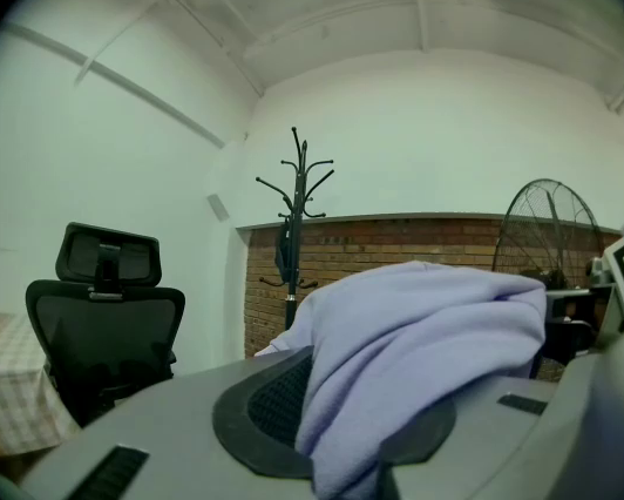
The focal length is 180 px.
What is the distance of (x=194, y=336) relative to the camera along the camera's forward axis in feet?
3.62

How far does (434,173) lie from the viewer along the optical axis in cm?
79.9

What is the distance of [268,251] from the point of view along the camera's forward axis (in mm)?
1373

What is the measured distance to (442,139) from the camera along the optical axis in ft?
2.62

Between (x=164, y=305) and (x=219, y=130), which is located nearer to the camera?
(x=164, y=305)

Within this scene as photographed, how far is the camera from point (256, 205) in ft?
4.29

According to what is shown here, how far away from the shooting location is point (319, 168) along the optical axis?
111.7 cm

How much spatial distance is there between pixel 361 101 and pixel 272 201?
39.24 inches

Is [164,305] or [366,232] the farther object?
[366,232]

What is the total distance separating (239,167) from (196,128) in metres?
0.49

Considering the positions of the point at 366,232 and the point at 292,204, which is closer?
the point at 292,204

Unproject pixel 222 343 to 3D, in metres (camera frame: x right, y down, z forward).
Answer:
(-0.703, 0.706, 1.186)

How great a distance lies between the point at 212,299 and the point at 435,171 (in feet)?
5.64

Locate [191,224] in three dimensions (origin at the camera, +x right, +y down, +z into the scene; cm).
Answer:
(-88.1, -19.5, 117.6)

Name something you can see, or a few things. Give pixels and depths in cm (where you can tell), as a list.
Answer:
- rack (294, 229): 75.9 cm
- cloth (416, 364)

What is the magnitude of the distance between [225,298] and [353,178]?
1.23 meters

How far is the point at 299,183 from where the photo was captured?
783 mm

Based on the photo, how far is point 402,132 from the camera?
911 mm
